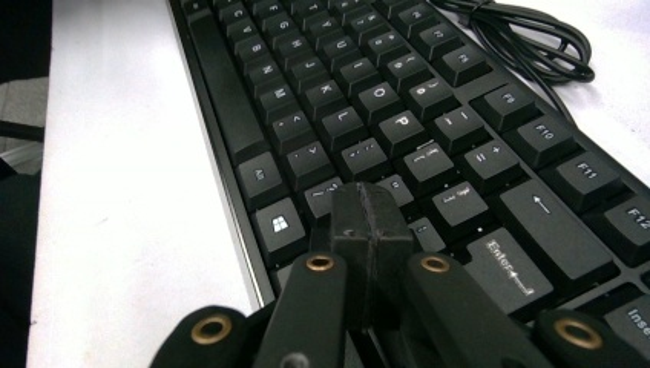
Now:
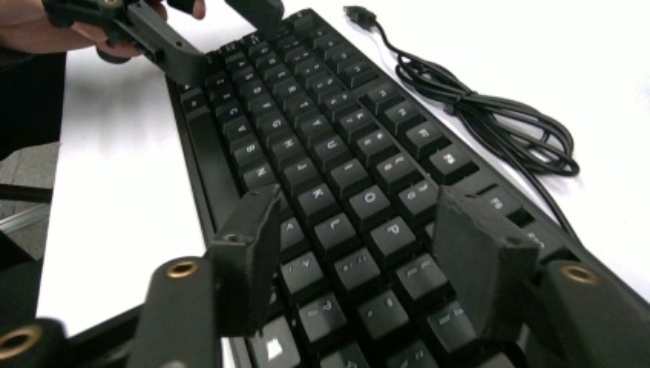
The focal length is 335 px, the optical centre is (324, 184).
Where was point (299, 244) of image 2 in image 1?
[306, 134]
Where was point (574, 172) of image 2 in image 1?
[589, 78]
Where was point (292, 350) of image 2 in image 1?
[297, 225]
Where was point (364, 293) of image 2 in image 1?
[369, 178]
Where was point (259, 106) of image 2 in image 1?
[266, 8]
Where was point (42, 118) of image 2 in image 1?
[28, 50]
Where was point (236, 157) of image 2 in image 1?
[241, 56]
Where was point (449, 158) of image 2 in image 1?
[463, 58]
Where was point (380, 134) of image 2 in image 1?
[392, 35]
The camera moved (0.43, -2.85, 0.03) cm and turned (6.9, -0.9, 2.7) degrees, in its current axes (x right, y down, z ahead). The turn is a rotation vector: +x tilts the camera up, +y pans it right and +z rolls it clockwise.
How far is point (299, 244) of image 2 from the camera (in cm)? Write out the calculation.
Same point in image 1: (306, 134)
Lens distortion: small
Corrected for the turn = (306, 134) rotated by (-6.9, 0.9, -2.7) degrees = (310, 175)
Parallax in y = 175 − 244 = -69 px
Pixels from centre = 175 − 184 = -9 px
Depth = (focal length × move down − pixels from centre × move ahead) ÷ parallax = (335 × (-2.85) − (-9) × 0.03) ÷ (-69) = (-954.75 − (-0.27)) ÷ (-69) = -954.48 ÷ (-69) = 13.8 cm
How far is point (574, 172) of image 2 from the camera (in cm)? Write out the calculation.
Same point in image 1: (589, 78)
Lens distortion: small
Corrected for the turn = (589, 78) rotated by (-6.9, 0.9, -2.7) degrees = (585, 108)
Parallax in y = 108 − 172 = -64 px
Pixels from centre = 108 − 184 = -76 px
Depth = (focal length × move down − pixels from centre × move ahead) ÷ parallax = (335 × (-2.85) − (-76) × 0.03) ÷ (-64) = (-954.75 − (-2.28)) ÷ (-64) = -952.47 ÷ (-64) = 14.9 cm
